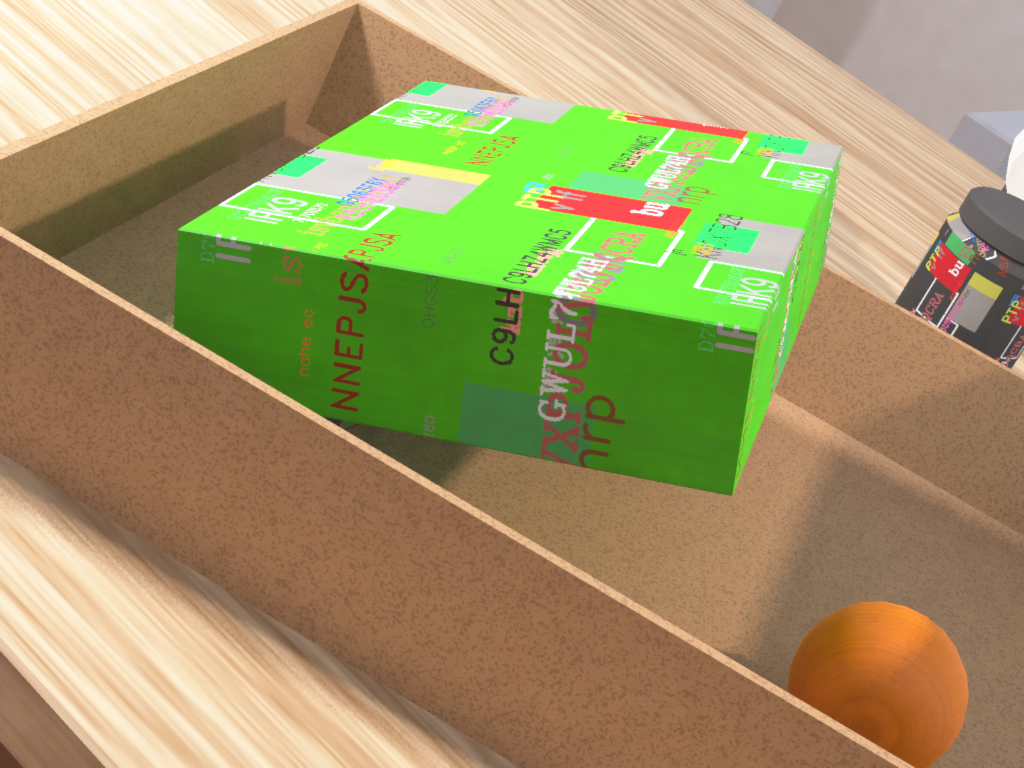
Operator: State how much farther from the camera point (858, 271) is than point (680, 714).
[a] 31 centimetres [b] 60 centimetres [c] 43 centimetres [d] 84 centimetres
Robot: [b] 60 centimetres
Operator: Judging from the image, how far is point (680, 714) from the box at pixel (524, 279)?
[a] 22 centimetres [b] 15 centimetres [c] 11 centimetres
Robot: [b] 15 centimetres
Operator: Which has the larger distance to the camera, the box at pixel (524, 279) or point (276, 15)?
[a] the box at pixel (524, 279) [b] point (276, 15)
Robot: [b] point (276, 15)
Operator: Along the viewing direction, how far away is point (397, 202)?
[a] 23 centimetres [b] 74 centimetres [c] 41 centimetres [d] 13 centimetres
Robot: [b] 74 centimetres
